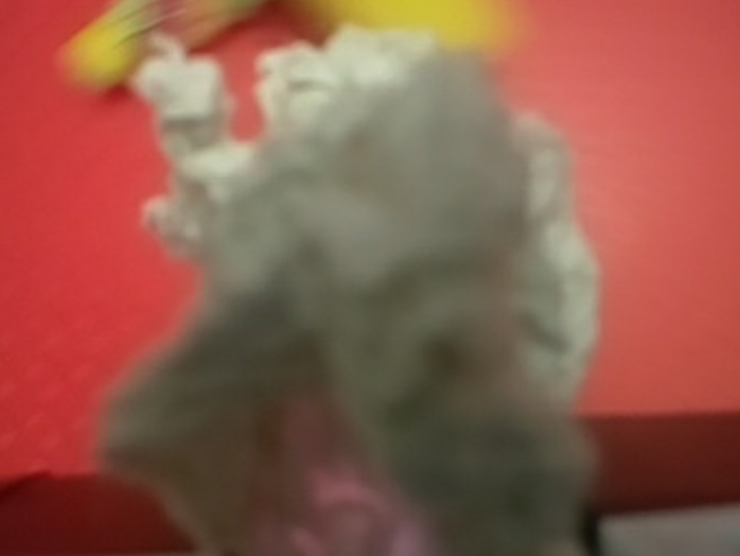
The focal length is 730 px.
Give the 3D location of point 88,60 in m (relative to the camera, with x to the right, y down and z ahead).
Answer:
(-0.062, -0.048, 0.159)

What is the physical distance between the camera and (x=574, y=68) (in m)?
0.159

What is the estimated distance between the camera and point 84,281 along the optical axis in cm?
16.4

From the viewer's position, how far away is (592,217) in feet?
0.521

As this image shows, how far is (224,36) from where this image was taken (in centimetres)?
15.8

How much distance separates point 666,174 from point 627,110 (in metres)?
0.017

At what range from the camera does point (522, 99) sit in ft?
0.524

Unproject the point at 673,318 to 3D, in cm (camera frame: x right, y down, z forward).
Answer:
(6.8, 0.9, 15.8)

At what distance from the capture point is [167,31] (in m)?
0.157

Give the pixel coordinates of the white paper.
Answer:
(373, 318)

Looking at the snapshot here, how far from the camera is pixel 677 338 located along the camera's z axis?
0.158 meters

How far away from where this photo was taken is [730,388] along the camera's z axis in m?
0.157
